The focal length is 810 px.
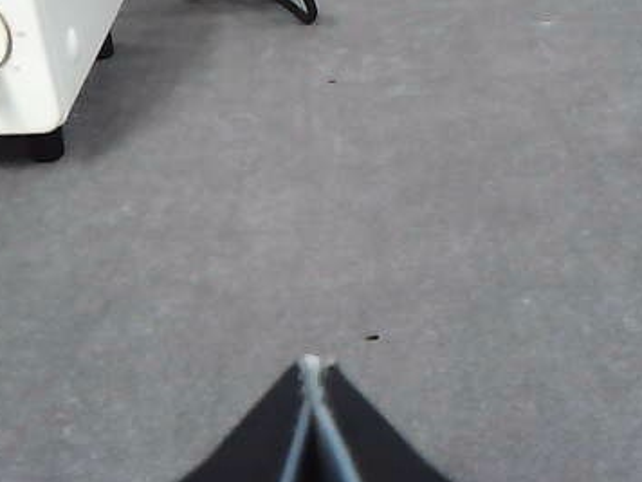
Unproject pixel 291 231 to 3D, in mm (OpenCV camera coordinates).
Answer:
(-14, -4, 380)

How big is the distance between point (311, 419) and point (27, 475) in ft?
0.63

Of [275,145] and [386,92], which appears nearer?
[275,145]

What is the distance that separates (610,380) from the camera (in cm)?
29.9

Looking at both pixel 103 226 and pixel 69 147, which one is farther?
pixel 69 147

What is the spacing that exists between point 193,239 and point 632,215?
0.21m

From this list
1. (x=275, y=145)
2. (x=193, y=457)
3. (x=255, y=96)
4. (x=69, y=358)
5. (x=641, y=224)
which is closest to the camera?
(x=193, y=457)

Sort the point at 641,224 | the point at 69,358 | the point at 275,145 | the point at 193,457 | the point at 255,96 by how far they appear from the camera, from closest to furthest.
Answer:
1. the point at 193,457
2. the point at 69,358
3. the point at 641,224
4. the point at 275,145
5. the point at 255,96

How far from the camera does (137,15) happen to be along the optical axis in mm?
630

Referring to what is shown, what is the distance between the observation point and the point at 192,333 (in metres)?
0.32

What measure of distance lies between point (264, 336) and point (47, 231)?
0.13 metres

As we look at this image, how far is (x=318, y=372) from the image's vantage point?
0.12 m

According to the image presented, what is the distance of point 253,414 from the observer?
10.8 centimetres

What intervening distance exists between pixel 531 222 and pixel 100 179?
21.9 centimetres

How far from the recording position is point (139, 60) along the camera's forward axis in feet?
1.82

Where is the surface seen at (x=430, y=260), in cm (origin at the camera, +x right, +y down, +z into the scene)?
(4.8, 0.9, 35.9)

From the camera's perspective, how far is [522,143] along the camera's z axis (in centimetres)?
44.6

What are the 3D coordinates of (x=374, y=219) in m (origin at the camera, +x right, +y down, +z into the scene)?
(0.025, -0.010, 0.387)

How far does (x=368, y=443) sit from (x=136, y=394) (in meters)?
0.21

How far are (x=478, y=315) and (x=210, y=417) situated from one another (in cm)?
11.6

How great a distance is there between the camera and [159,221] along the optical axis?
389 mm

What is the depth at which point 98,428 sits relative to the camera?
284 millimetres

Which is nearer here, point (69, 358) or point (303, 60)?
point (69, 358)
